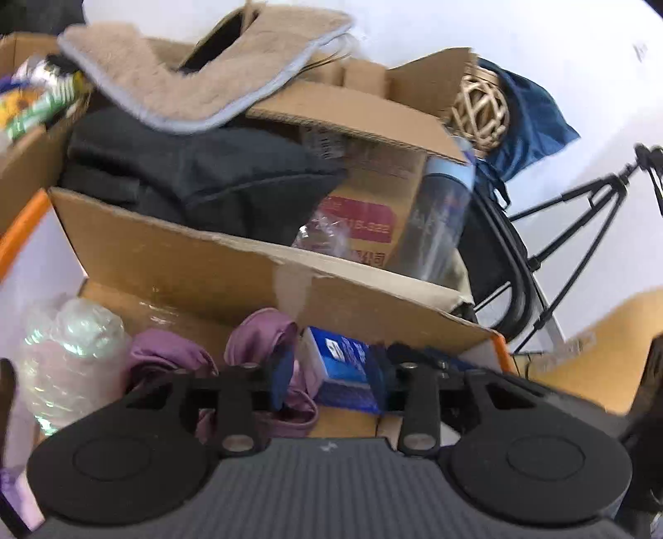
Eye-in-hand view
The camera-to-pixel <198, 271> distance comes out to 5.8 inches.
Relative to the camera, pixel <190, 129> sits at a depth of 6.3 inches.
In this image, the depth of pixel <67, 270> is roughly 4.8 inches.
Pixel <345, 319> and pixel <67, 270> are 6.6 inches apart.
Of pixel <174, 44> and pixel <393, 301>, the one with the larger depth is pixel <174, 44>.
